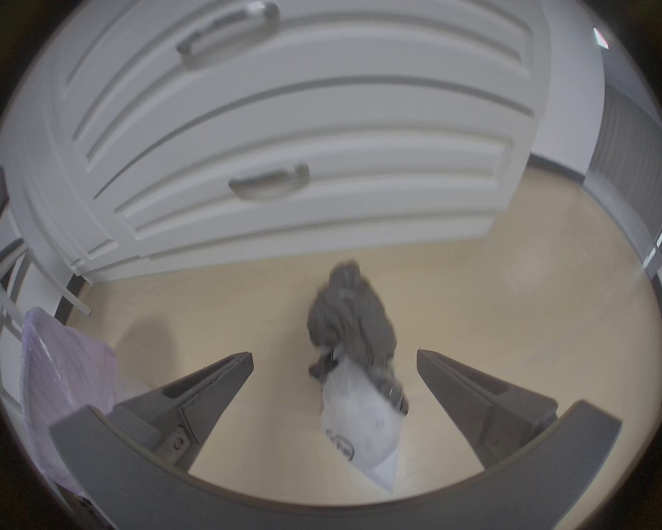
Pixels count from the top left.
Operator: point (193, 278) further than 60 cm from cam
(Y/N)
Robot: N
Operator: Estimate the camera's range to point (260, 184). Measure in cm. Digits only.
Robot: 21.2
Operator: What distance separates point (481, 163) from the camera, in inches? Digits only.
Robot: 7.1
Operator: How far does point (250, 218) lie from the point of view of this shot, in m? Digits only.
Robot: 0.255
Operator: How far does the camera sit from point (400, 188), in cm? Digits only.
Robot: 22.1
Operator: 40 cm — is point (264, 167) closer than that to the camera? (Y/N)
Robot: Y
